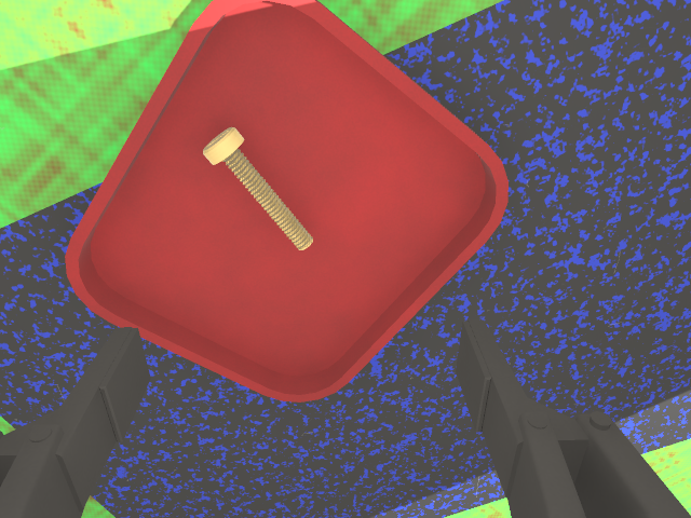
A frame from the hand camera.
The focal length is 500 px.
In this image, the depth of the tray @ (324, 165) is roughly 200mm.
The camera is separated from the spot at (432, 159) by 202mm.
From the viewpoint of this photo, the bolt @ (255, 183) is 190mm away.
